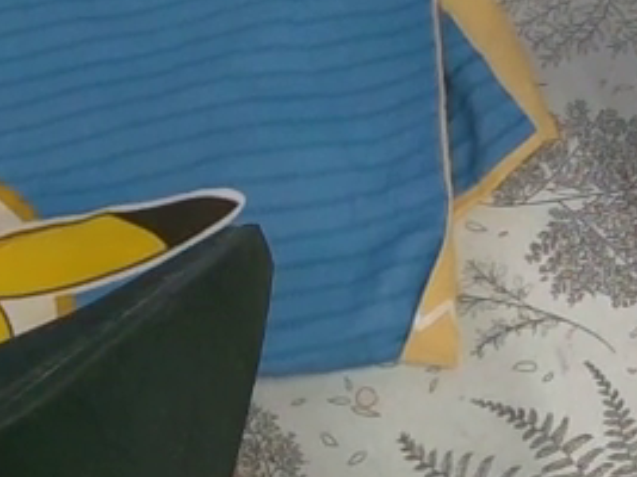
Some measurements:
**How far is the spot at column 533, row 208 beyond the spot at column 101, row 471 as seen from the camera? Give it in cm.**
29.5

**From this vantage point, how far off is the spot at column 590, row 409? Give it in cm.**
36.8

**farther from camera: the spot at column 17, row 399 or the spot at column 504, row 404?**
spot at column 504, row 404

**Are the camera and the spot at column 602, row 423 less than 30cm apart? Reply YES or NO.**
NO

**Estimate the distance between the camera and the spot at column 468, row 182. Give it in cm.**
40.1

